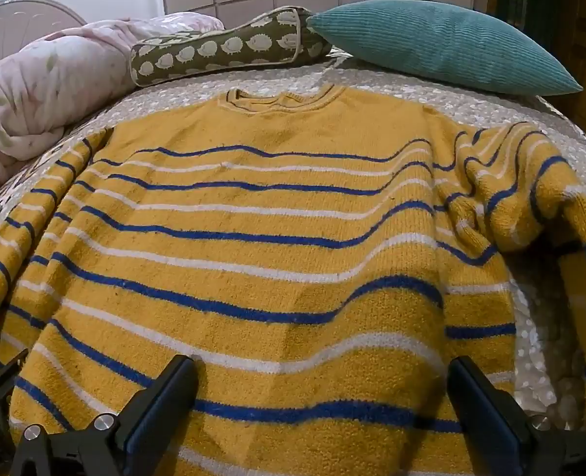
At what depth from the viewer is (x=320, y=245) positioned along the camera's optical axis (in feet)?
0.46

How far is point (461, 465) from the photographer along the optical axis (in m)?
0.06

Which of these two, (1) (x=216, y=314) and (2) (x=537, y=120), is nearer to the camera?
(1) (x=216, y=314)

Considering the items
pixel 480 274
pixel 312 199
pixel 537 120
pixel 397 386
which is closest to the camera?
pixel 397 386

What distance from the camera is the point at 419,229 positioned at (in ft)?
0.35

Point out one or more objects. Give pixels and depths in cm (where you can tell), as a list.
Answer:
- yellow striped sweater (268, 248): 14.4 cm
- bed (571, 145)

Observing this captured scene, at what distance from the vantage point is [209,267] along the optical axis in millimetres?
140

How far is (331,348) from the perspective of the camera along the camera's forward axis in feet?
0.28

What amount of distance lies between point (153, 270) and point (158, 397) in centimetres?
8.0

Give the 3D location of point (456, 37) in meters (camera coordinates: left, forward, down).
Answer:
(-0.222, 0.315, -0.300)

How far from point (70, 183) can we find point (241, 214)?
0.20 metres

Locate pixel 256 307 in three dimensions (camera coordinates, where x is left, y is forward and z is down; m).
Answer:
(0.015, 0.121, 0.028)

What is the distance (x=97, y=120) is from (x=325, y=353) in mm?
573

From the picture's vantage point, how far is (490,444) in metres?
0.06

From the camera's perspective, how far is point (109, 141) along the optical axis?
297mm

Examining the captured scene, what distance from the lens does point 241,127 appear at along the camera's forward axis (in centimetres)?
24.6

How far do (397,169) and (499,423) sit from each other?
5.42 inches
